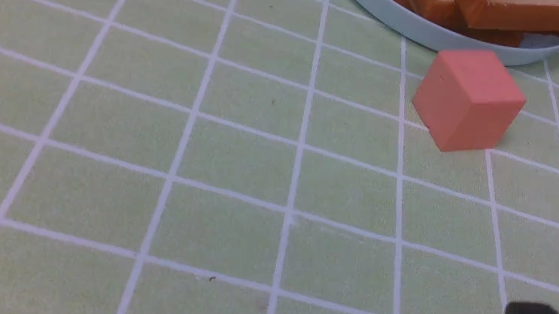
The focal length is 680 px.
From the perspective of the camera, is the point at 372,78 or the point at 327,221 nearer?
the point at 327,221

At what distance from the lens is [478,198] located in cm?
30.9

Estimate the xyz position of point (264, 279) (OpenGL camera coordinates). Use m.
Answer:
(-0.005, -0.045, -0.246)

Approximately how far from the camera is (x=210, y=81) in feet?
1.03

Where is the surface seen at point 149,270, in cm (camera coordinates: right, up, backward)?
(-4.4, -3.9, -23.7)

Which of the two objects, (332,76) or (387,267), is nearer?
(387,267)

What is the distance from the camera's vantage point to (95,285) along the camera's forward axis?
22.7cm

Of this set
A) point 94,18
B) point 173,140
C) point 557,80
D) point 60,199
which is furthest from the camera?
point 557,80

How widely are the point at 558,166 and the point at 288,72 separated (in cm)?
14.9

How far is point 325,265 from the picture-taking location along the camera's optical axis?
0.846 feet

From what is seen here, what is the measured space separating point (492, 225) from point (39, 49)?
20.9 centimetres

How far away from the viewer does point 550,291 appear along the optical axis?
11.05 inches

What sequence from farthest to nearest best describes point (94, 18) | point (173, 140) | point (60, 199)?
1. point (94, 18)
2. point (173, 140)
3. point (60, 199)

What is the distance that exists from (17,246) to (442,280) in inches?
6.15

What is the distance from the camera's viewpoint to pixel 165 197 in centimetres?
26.0

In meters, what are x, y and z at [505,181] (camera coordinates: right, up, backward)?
(0.110, -0.012, -0.323)

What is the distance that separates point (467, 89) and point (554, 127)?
0.09 m

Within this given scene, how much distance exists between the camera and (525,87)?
0.39 meters

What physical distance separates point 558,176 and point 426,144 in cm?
7.5

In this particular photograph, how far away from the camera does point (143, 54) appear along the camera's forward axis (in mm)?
313

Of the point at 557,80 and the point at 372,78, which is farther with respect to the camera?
the point at 557,80

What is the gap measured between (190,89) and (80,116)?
0.05 meters

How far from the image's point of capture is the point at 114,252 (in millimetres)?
238
